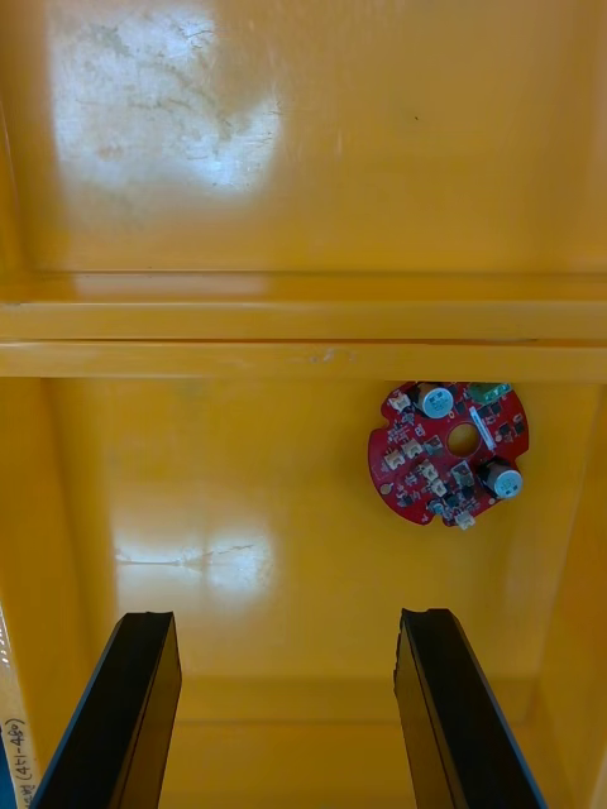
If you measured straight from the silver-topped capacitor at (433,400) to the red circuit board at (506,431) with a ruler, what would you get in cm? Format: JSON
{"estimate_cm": 5.9}
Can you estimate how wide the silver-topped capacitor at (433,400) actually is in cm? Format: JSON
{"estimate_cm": 2.0}
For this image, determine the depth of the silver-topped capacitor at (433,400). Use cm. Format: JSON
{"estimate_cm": 24.2}
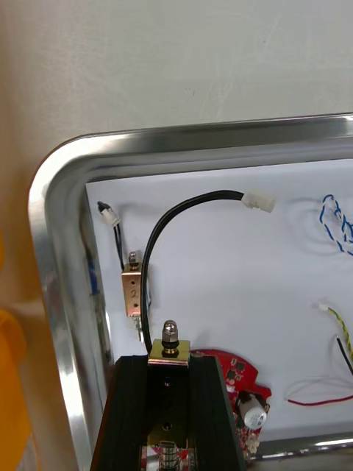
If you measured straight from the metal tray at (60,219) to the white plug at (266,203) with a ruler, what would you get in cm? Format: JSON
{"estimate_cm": 12.3}
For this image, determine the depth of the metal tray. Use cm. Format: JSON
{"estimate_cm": 15.6}
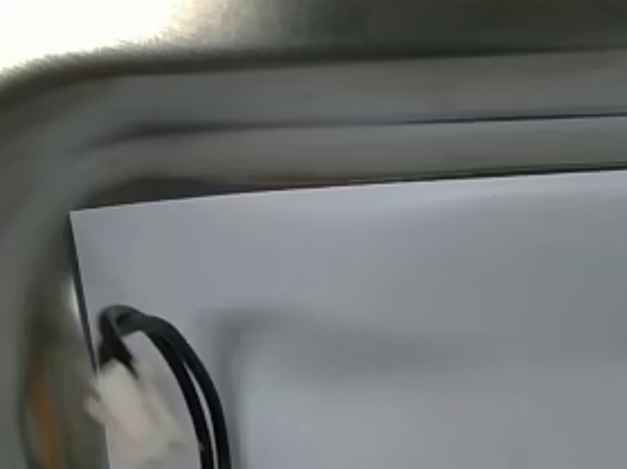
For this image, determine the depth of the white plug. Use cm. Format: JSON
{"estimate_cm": 11.4}
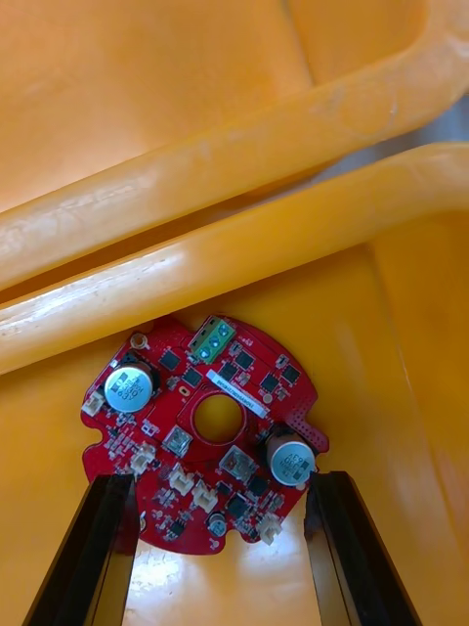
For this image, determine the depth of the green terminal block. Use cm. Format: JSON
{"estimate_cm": 13.4}
